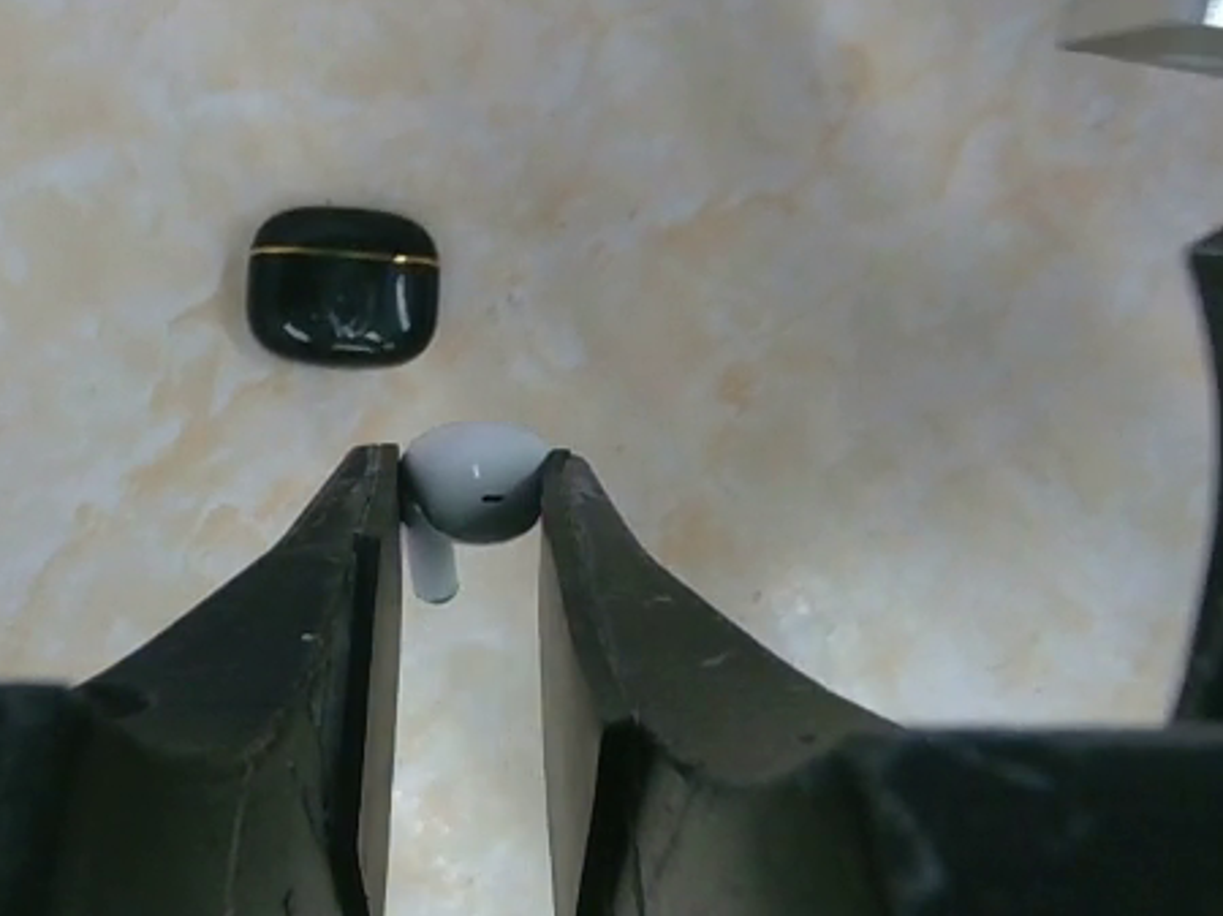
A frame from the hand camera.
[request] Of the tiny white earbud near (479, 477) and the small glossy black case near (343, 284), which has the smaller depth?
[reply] the tiny white earbud
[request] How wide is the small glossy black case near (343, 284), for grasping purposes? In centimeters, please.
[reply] around 5.2 cm
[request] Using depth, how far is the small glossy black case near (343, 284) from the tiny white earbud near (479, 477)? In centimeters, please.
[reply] around 19.0 cm
